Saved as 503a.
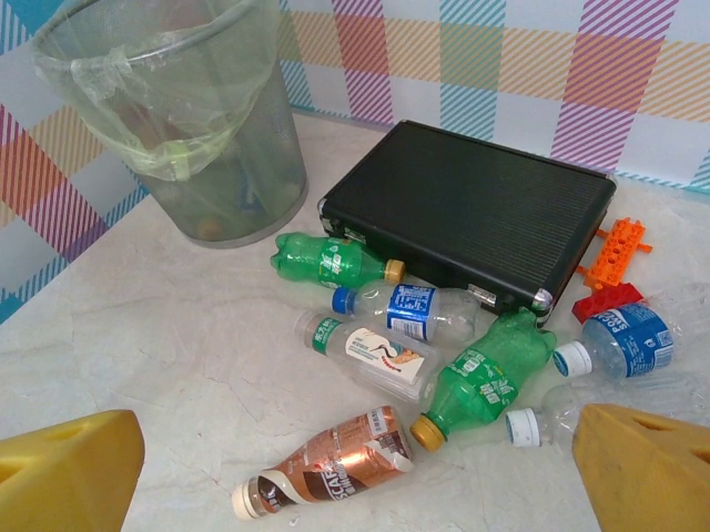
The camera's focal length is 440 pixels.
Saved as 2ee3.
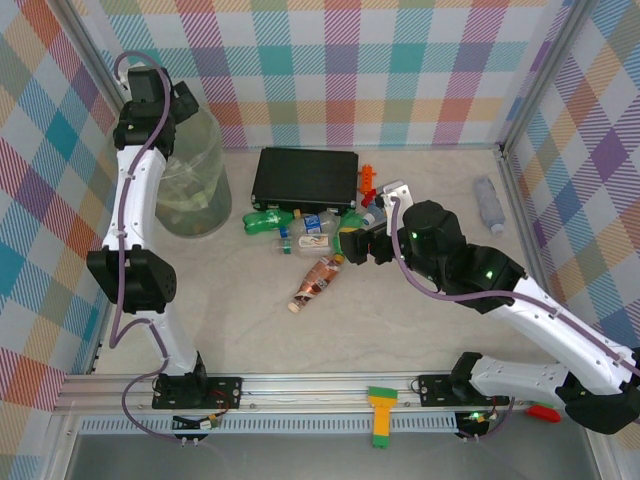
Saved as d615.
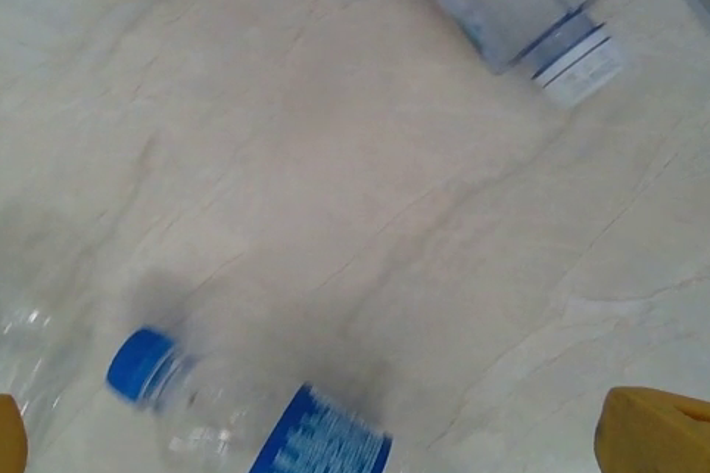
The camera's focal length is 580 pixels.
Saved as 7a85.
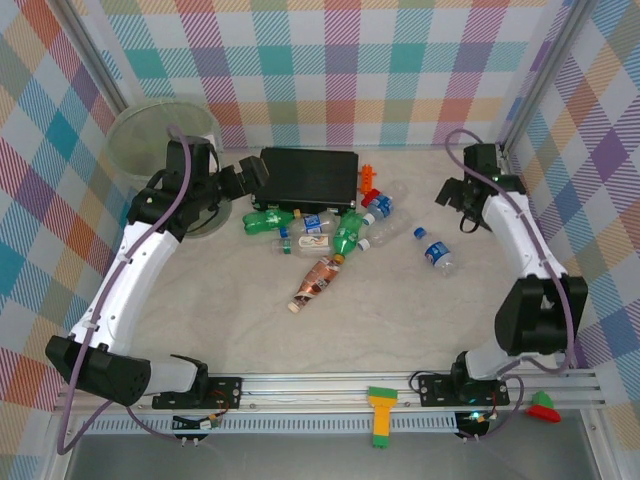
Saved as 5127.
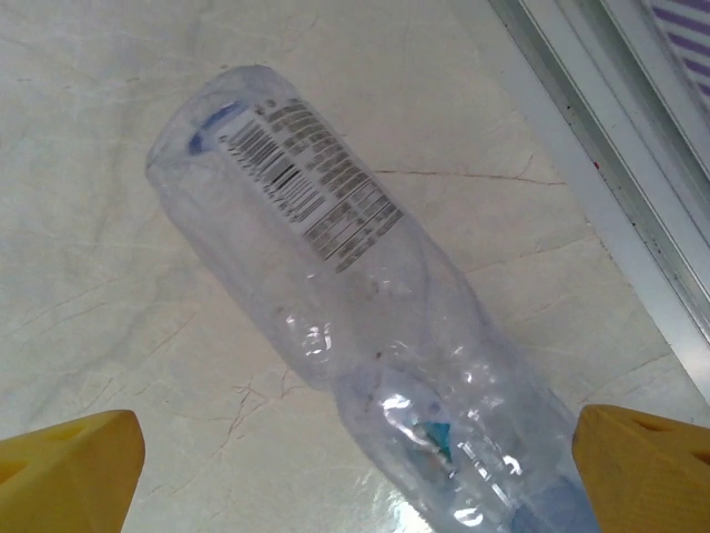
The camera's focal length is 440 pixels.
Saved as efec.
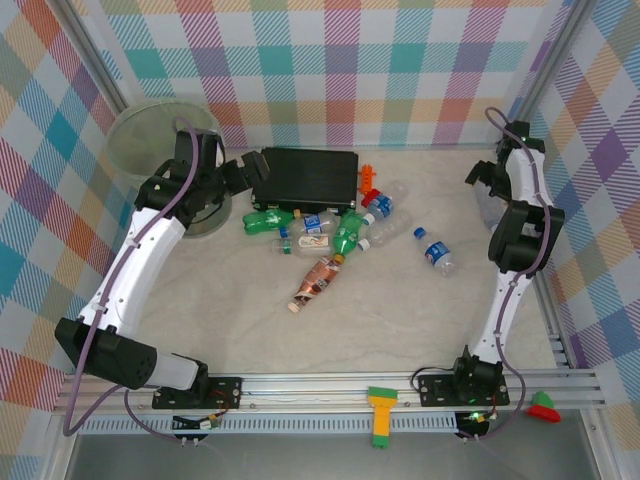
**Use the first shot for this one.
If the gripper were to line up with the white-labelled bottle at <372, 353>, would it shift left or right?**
Right.

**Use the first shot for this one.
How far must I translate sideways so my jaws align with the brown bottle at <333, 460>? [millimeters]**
16 mm to the left.

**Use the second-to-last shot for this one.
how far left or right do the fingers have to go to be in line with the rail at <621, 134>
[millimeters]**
89 mm to the right.

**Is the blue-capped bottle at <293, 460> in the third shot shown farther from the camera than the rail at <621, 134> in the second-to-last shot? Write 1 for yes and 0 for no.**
1

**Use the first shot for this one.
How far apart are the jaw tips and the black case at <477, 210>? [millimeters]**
Approx. 441 mm.

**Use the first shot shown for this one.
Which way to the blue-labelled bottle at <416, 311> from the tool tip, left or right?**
Right.

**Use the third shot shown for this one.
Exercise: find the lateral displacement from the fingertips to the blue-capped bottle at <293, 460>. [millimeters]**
4 mm to the left.

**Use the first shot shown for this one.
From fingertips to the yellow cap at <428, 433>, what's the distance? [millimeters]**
Approx. 311 mm.

